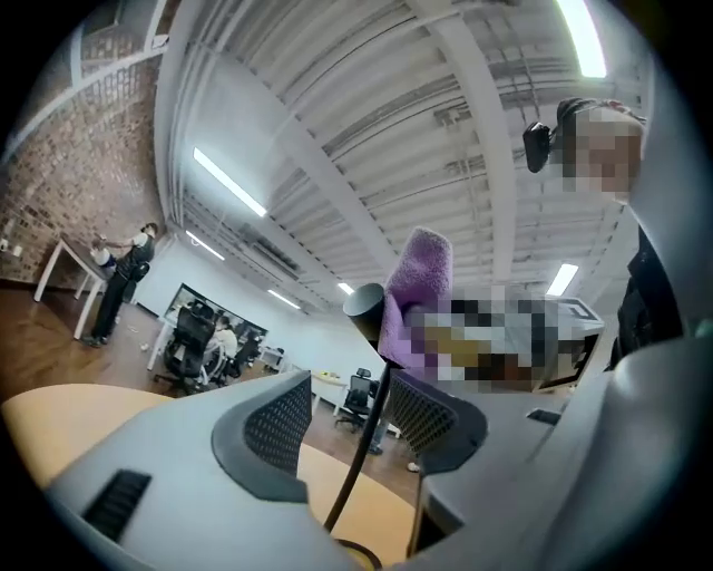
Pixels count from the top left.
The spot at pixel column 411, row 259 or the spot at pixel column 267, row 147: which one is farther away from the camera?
spot at pixel column 267, row 147
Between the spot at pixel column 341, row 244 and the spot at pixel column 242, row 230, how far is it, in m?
2.31
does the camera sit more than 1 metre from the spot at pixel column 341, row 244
Yes
